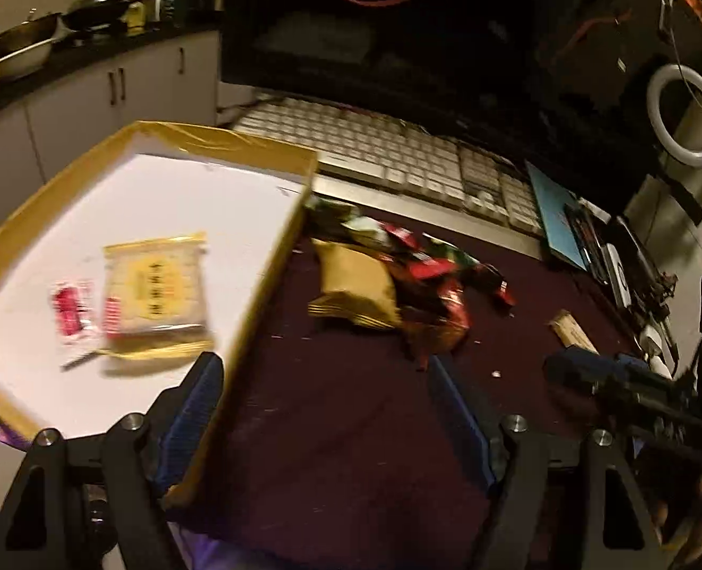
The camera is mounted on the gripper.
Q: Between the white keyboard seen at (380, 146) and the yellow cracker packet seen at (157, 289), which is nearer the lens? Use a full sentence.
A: Checking the yellow cracker packet seen at (157, 289) against the white keyboard seen at (380, 146), the one with less depth is the yellow cracker packet.
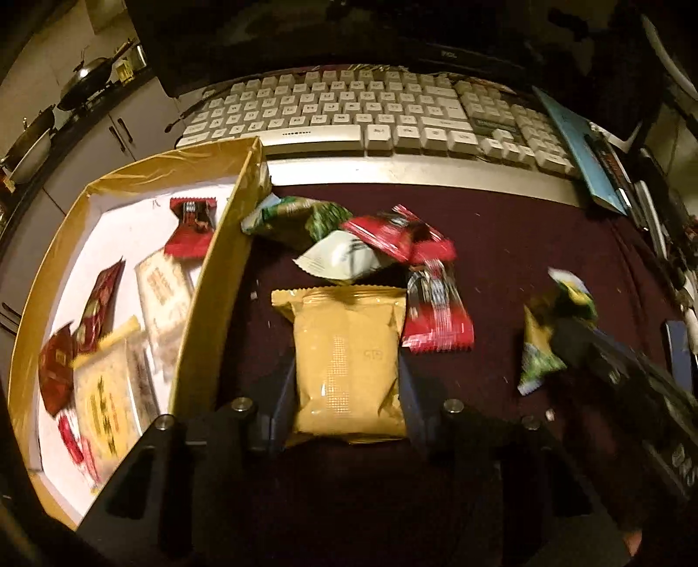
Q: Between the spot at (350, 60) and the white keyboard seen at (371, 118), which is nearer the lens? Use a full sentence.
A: Checking the white keyboard seen at (371, 118) against the spot at (350, 60), the one with less depth is the white keyboard seen at (371, 118).
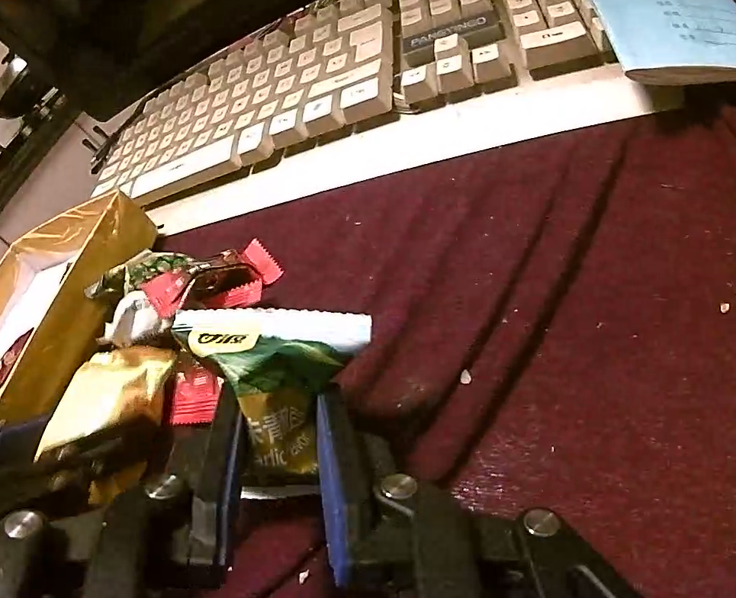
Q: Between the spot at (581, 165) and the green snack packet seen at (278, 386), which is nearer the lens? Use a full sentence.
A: Checking the green snack packet seen at (278, 386) against the spot at (581, 165), the one with less depth is the green snack packet seen at (278, 386).
